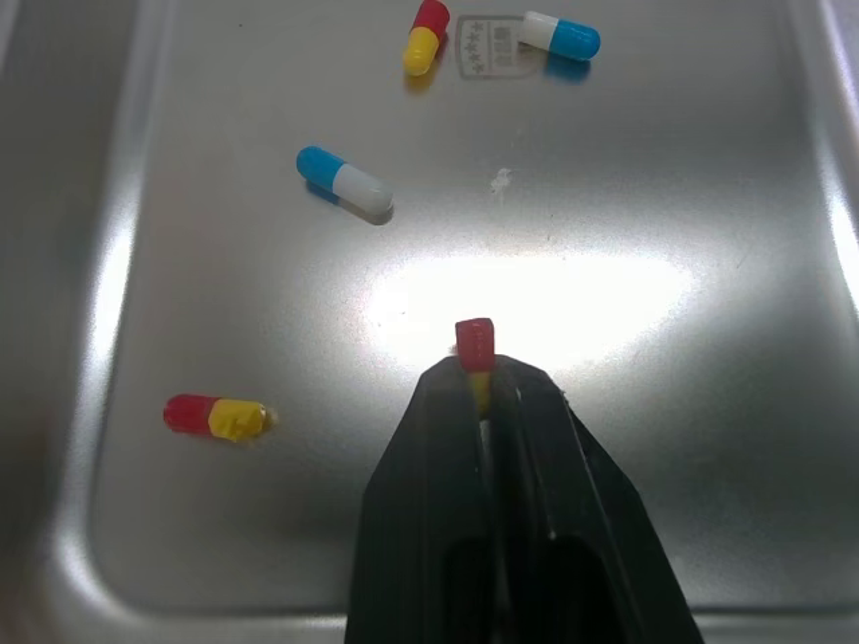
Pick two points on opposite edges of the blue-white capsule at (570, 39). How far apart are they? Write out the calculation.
Actual size ~ 1.9 cm
Edge pixels: (521, 27), (599, 47)
Apparent size = sqrt((599 - 521)**2 + (47 - 27)**2) = 81 px
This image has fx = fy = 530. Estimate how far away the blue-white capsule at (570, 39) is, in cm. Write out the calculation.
Distance from the camera = focal length * actual size / apparent size = 530 * 1.9 / 81 = 12.4 cm
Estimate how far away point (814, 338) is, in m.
0.105
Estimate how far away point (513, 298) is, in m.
0.108
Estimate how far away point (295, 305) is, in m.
0.108
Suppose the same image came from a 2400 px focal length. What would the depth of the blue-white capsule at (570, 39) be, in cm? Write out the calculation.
Distance from the camera = focal length * actual size / apparent size = 2400 * 1.9 / 81 = 56.3 cm
